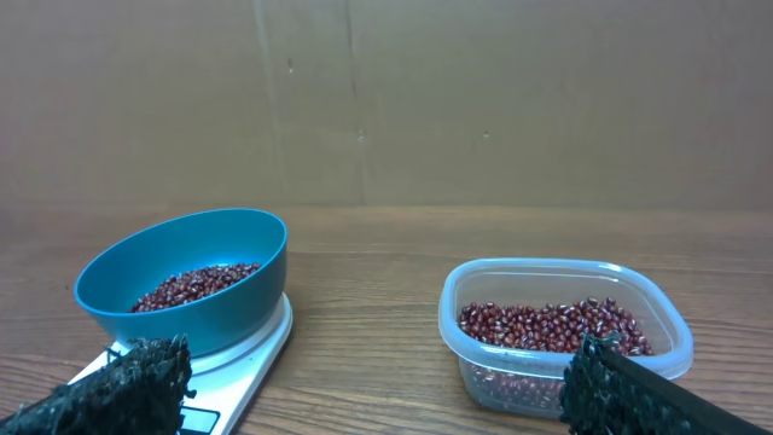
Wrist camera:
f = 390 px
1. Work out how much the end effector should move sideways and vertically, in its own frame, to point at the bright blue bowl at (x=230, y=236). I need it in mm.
left: 161, then down: 116
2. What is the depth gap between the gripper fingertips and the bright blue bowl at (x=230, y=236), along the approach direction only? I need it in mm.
287
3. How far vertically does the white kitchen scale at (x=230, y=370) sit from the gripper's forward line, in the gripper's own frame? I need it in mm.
down: 172
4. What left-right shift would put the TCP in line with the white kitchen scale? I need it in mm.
left: 124
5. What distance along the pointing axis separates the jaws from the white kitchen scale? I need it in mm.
161
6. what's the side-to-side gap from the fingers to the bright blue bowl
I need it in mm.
left: 161
